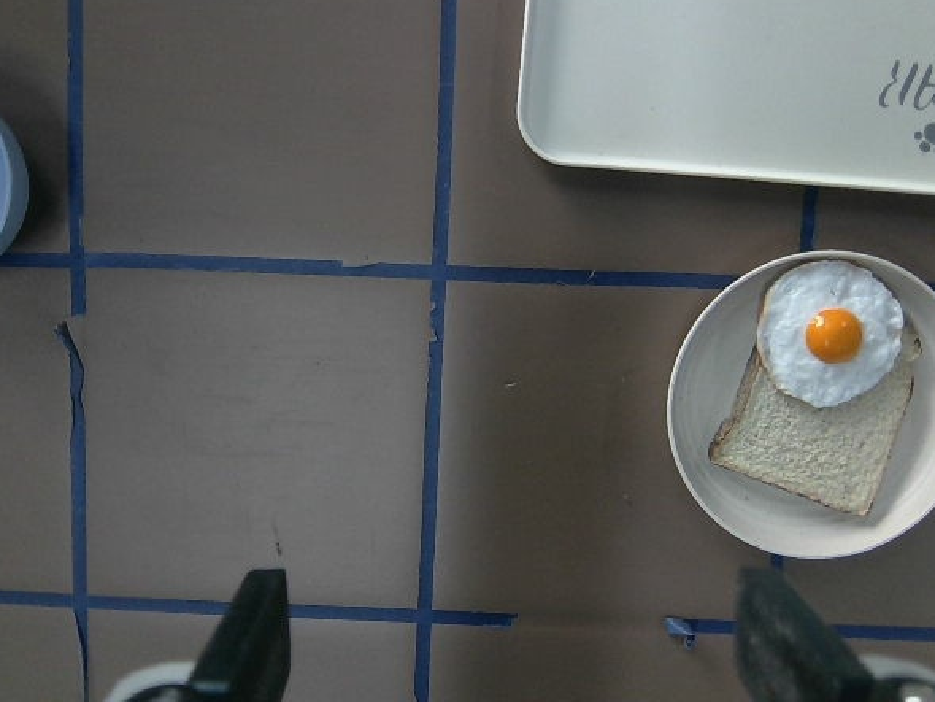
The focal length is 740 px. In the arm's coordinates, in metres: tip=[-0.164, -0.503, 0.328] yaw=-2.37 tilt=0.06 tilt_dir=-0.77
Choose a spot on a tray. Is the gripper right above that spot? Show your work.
Tray: at (770, 59)
Going straight down, the gripper lands at: (472, 383)
Gap right in the picture: about 0.195 m
Gap up in the picture: about 0.206 m
Picture right, in the arm's axes = (cos(yaw), sin(yaw)) = (cos(-2.37), sin(-2.37)) = (-0.717, -0.697)
Picture up, in the arm's axes = (-sin(yaw), cos(yaw)) = (0.697, -0.717)
Move = gap right * picture right + gap up * picture up = 0.195 * (-0.717, -0.697) + 0.206 * (0.697, -0.717) = (0.004, -0.284) m
Goal = tip + move = (-0.164, -0.503) + (0.004, -0.284) = (-0.160, -0.787) m
Length of the move = sqrt(0.004^2 + (-0.284)^2) = 0.284 m
Lined up (within 0.02 m)? 0.284 >= 0.02, so no
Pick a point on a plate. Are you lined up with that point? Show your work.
Plate: at (773, 520)
Going straight down, the gripper lands at: (472, 383)
Gap right in the picture: about 0.198 m
Gap up in the picture: about -0.093 m
Picture right, in the arm's axes = (cos(yaw), sin(yaw)) = (cos(-2.37), sin(-2.37)) = (-0.717, -0.697)
Picture up, in the arm's axes = (-sin(yaw), cos(yaw)) = (0.697, -0.717)
Move = gap right * picture right + gap up * picture up = 0.198 * (-0.717, -0.697) + (-0.093) * (0.697, -0.717) = (-0.207, -0.071) m
Goal = tip + move = (-0.164, -0.503) + (-0.207, -0.071) = (-0.371, -0.574) m
Length of the move = sqrt((-0.207)^2 + (-0.071)^2) = 0.219 m
Lined up (within 0.02 m)? 0.219 >= 0.02, so no
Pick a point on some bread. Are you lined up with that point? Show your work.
Bread: at (823, 455)
Going straight down, the gripper lands at: (472, 383)
Gap right in the picture: about 0.226 m
Gap up in the picture: about -0.048 m
Picture right, in the arm's axes = (cos(yaw), sin(yaw)) = (cos(-2.37), sin(-2.37)) = (-0.717, -0.697)
Picture up, in the arm's axes = (-sin(yaw), cos(yaw)) = (0.697, -0.717)
Move = gap right * picture right + gap up * picture up = 0.226 * (-0.717, -0.697) + (-0.048) * (0.697, -0.717) = (-0.195, -0.123) m
Goal = tip + move = (-0.164, -0.503) + (-0.195, -0.123) = (-0.359, -0.626) m
Length of the move = sqrt((-0.195)^2 + (-0.123)^2) = 0.231 m
Lined up (within 0.02 m)? 0.231 >= 0.02, so no
